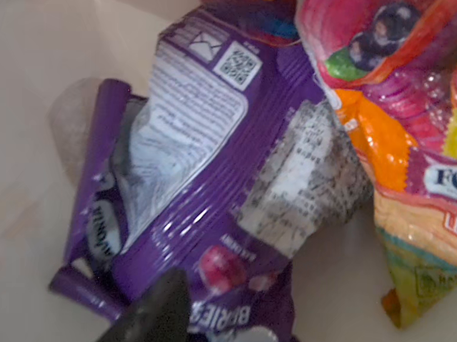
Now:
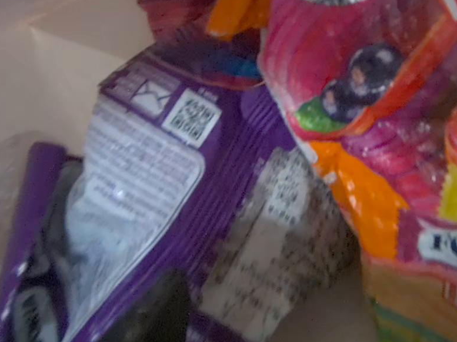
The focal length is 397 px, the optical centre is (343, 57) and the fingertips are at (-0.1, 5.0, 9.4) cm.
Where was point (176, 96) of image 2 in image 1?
[225, 46]
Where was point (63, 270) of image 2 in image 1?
[124, 188]
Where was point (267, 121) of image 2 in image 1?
[298, 76]
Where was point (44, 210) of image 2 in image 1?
[112, 137]
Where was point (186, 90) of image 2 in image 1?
[234, 42]
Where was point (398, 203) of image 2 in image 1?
[409, 142]
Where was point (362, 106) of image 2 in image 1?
[383, 55]
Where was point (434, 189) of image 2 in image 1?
[440, 130]
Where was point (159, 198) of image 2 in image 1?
[210, 128]
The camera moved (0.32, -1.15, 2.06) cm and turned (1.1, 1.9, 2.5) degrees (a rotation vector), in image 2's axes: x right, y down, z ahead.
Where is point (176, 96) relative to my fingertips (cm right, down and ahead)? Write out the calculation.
Match in image 1: (225, 46)
Lens distortion: small, but non-square pixels can throw off triangulation
Depth ≈ 10.8 cm
Right of the camera = (x - centre x) * depth / focal length = (176 - 343) * 10.8 / 397 = -4.5 cm
Down from the camera = (y - centre y) * depth / focal length = (96 - 57) * 10.8 / 397 = 1.1 cm
Offset = (right, down, depth) - fingertips = (-4.5, 1.1, 10.8) - (-0.1, 5.0, 9.4) = (-4.4, -3.9, 1.4) cm
If I closed now, would that point be between the fingertips? no
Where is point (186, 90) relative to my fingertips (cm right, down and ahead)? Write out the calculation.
Match in image 1: (234, 42)
Lens distortion: small, but non-square pixels can throw off triangulation
Depth ≈ 10.9 cm
Right of the camera = (x - centre x) * depth / focal length = (186 - 343) * 10.9 / 397 = -4.3 cm
Down from the camera = (y - centre y) * depth / focal length = (90 - 57) * 10.9 / 397 = 0.9 cm
Offset = (right, down, depth) - fingertips = (-4.3, 0.9, 10.9) - (-0.1, 5.0, 9.4) = (-4.2, -4.1, 1.5) cm
If I closed now, would that point be between the fingertips? no
